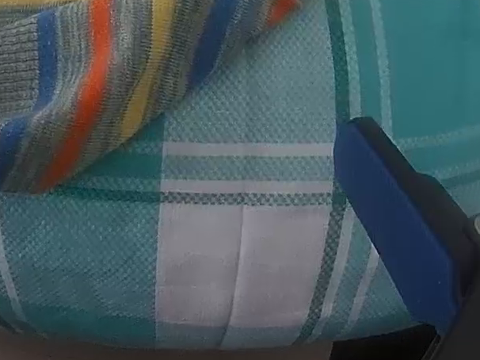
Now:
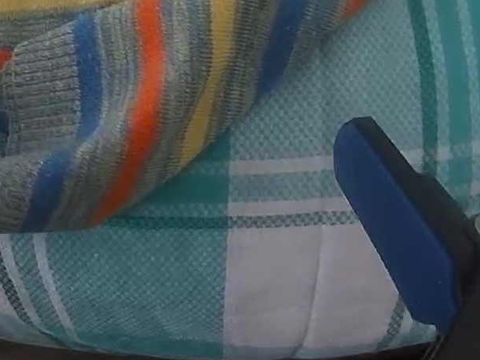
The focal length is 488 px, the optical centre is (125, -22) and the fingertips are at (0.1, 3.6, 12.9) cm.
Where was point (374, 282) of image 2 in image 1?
[293, 263]
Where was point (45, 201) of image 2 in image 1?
[4, 158]
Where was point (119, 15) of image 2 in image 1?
[76, 10]
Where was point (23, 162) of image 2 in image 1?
out of view
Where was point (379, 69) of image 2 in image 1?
[298, 72]
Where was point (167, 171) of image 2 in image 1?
[108, 144]
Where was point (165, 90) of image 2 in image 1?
[110, 71]
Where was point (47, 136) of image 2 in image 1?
[7, 109]
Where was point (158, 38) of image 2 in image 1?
[107, 30]
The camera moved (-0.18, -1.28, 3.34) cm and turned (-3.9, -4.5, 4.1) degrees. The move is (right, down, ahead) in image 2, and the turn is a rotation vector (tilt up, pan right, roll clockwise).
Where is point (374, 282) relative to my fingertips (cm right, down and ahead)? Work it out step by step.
In image 1: (293, 263)
Lens distortion: too large to triangulate
Depth by eye: about 14.2 cm
Right of the camera: about 9.6 cm
Down from the camera: about 11.6 cm
Offset = (right, down, depth) - fingertips = (9.6, 11.6, 14.2) - (0.1, 3.6, 12.9) = (9.5, 8.0, 1.3) cm
Would the fingertips close on that exact spot? no
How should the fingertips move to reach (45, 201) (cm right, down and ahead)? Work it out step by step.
In image 1: (4, 158)
Lens distortion: large, but it mostly cancels out here
Corrected for the turn = (4, 158) rotated by (3.9, 4.5, -4.1) degrees = (58, 125)
Disparity in y = 125 - 201 = -76 px
Pixels from centre = 125 - (-22) = 147 px
Depth = (focal length * move down - pixels from centre * move ahead) / disparity = (488 * (-1.28) - 147 * 3.34) / (-76) = (-624.64 - 490.98) / (-76) = -1115.62 / (-76) = 14.7 cm
Right of the camera: about -2.6 cm
Down from the camera: about 7.4 cm
Offset = (right, down, depth) - fingertips = (-2.6, 7.4, 14.7) - (0.1, 3.6, 12.9) = (-2.7, 3.8, 1.8) cm
Would the fingertips close on that exact spot? no
